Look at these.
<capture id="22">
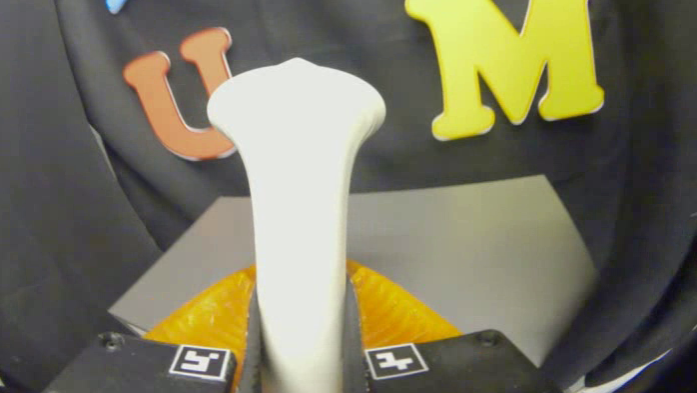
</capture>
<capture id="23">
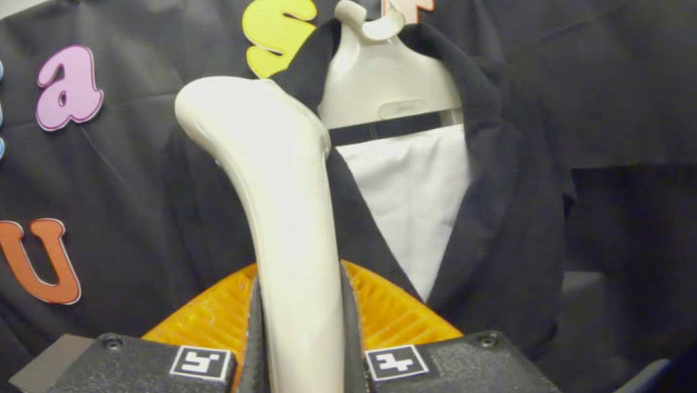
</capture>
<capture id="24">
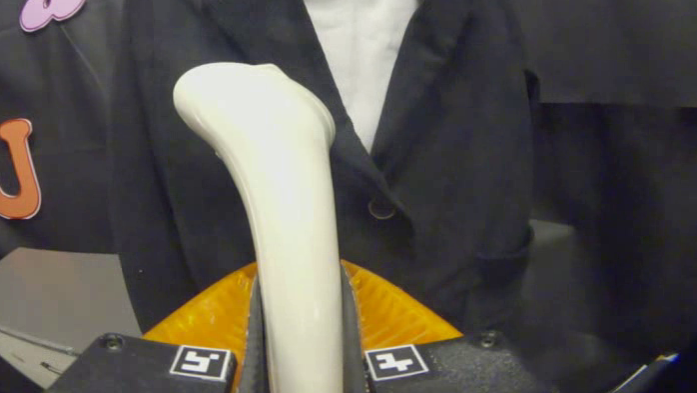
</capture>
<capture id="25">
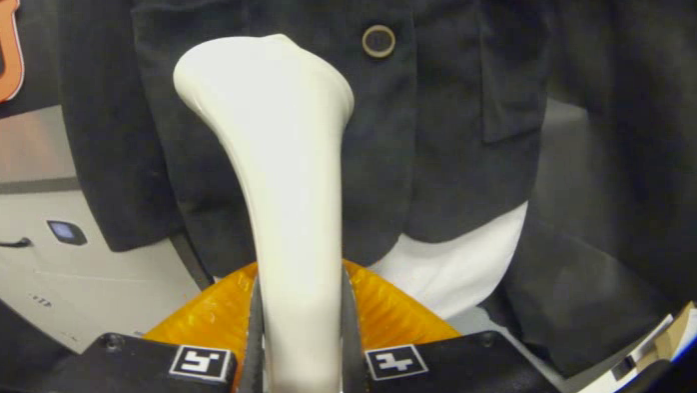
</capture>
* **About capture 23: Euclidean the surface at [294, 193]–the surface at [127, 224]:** 63.3 cm
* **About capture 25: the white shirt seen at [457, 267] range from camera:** 33.0 cm
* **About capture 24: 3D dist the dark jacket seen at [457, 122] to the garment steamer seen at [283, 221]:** 20.1 cm
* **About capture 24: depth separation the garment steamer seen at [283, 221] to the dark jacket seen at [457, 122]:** 13.9 cm
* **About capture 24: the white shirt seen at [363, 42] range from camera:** 23.1 cm
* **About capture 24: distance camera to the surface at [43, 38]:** 37.1 cm
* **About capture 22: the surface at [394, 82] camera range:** 51.2 cm
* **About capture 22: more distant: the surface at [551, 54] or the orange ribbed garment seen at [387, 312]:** The surface at [551, 54]
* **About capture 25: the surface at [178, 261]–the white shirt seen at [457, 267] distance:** 28.6 cm
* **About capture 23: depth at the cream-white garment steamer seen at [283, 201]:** 12.7 cm
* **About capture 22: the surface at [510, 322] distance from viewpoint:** 23.0 cm
